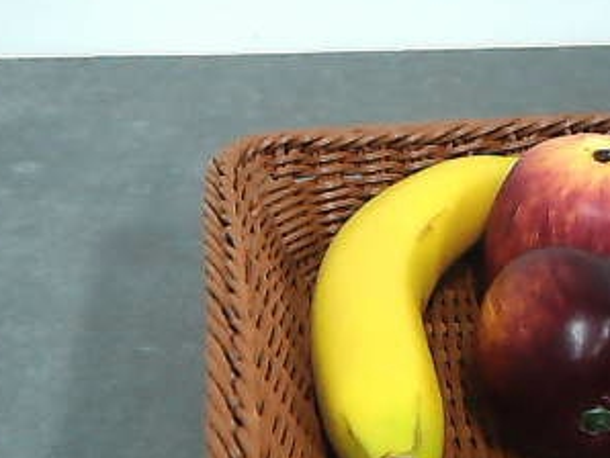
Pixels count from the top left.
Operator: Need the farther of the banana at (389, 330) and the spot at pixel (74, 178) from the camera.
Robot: The spot at pixel (74, 178)
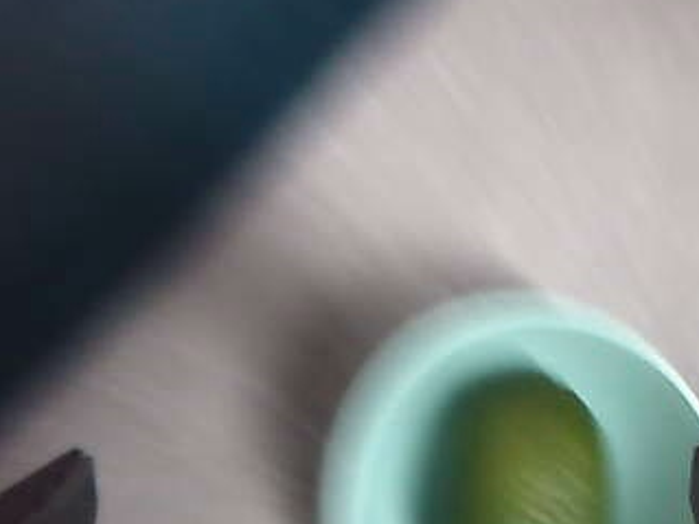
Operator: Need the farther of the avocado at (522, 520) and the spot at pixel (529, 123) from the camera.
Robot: The spot at pixel (529, 123)
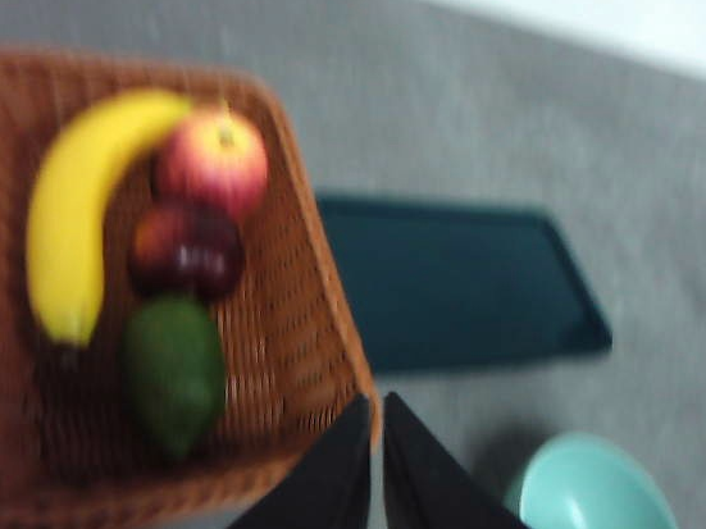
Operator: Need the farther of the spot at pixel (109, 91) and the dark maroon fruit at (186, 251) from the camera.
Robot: The spot at pixel (109, 91)
